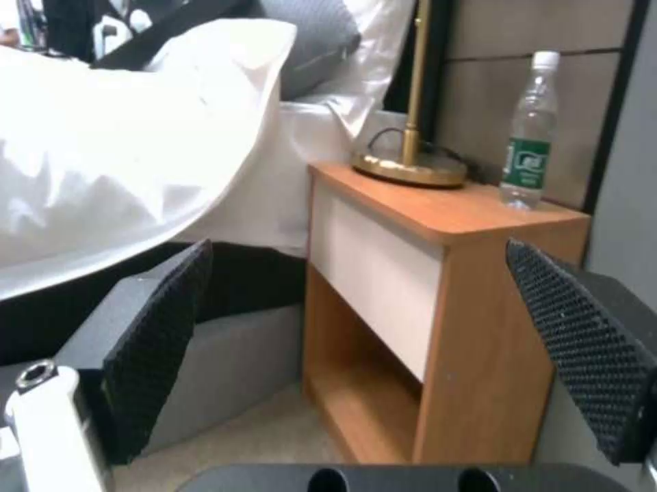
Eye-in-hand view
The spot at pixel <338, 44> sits 681 mm from the camera.
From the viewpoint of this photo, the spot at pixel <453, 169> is 625 mm away.
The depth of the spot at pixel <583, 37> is 557 mm.
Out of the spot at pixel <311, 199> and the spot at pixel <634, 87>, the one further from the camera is the spot at pixel <311, 199>.
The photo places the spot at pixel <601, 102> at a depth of 543 mm.
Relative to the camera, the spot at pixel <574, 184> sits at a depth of 584 mm.
